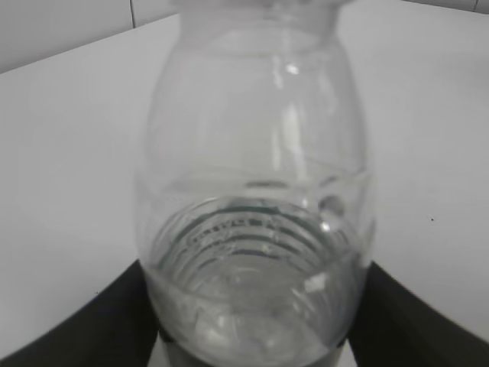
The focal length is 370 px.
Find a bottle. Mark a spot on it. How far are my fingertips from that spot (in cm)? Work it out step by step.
Where the fingertips would meet: pixel (253, 282), depth ~ 12.0 cm
Bottle: pixel (256, 192), depth ~ 24.9 cm
Forward = object depth - fingertip depth = 24.9 - 12.0 = 12.9 cm
Right of the fingertips ~ 0.5 cm
Down from the fingertips ~ -2.1 cm
Total distance = sqrt(forward**2 + right**2 + down**2) = sqrt(12.9**2 + 0.5**2 + (-2.1)**2) = 13.1 cm
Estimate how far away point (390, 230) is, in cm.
22.3
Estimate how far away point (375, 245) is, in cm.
21.4
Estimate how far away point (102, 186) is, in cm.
24.9
